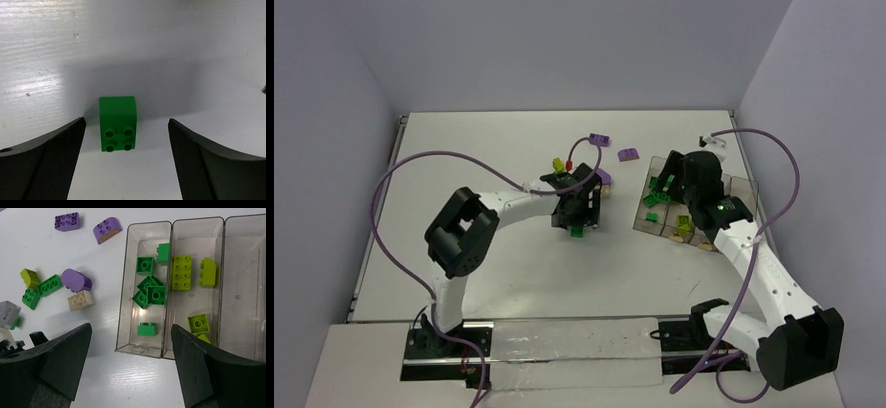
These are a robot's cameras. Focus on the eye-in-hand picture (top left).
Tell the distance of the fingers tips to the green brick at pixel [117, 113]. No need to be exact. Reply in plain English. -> Right now, the green brick at pixel [117, 113] is 2 centimetres from the gripper tips.
